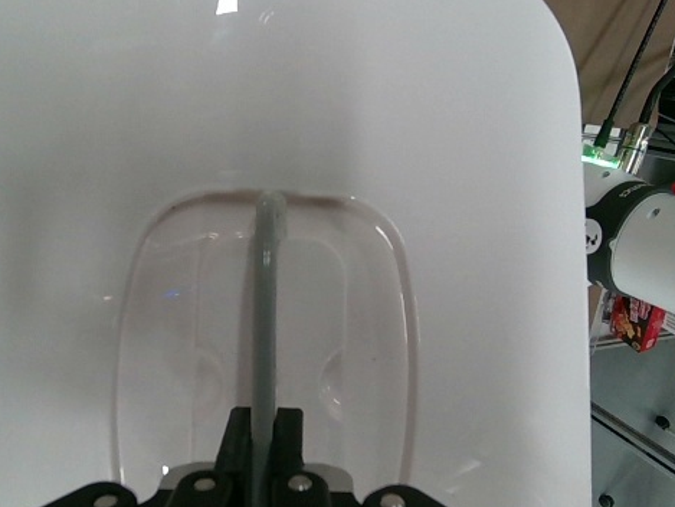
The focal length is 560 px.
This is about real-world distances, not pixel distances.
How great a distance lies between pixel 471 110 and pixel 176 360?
13.2 centimetres

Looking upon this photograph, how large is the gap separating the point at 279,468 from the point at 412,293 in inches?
3.48

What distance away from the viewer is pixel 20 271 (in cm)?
16.8

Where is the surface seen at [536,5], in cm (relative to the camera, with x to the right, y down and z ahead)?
(6.7, -8.4, 19.0)

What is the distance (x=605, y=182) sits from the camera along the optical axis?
600 mm

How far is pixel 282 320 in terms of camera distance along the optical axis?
0.19m

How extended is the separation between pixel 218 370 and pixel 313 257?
5.0 centimetres

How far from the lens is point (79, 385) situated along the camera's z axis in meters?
0.18

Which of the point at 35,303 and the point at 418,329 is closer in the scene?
the point at 35,303

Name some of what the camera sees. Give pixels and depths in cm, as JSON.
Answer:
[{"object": "thin grey handle", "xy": [266, 297], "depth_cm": 17.2}]

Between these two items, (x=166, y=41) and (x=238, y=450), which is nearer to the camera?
(x=238, y=450)

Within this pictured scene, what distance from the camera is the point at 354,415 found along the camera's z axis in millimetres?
198

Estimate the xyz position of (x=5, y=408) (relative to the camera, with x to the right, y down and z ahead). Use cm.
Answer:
(-10.3, 4.8, 16.7)

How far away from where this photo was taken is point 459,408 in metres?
0.20

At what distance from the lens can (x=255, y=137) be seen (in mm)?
186

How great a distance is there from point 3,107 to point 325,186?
0.342ft

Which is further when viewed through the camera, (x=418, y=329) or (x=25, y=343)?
(x=418, y=329)

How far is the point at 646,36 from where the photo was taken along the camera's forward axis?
694 millimetres
